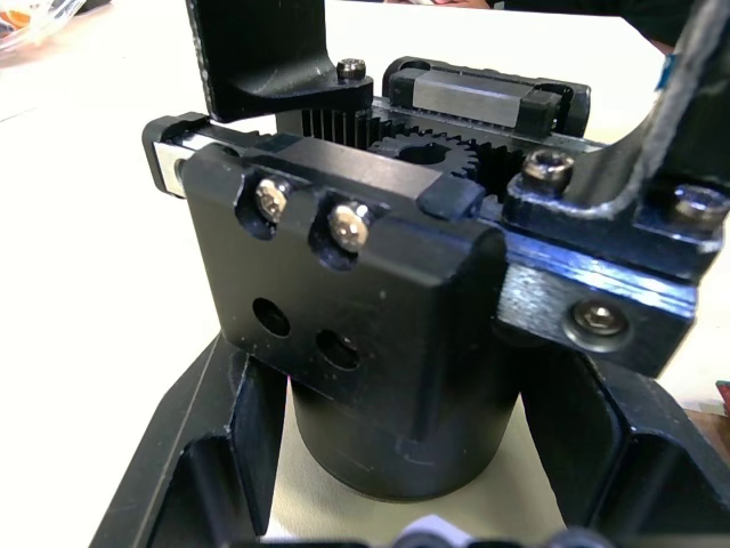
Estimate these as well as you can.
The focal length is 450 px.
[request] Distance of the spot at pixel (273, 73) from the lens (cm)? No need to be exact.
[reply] 7
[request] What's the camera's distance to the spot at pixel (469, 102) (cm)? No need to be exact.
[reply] 7
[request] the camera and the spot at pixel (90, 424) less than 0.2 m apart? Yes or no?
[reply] yes
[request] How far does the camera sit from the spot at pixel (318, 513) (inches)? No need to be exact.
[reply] 3
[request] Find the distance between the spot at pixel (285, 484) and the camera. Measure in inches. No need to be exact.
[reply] 4
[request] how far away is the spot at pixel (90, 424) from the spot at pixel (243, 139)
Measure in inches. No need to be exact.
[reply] 3
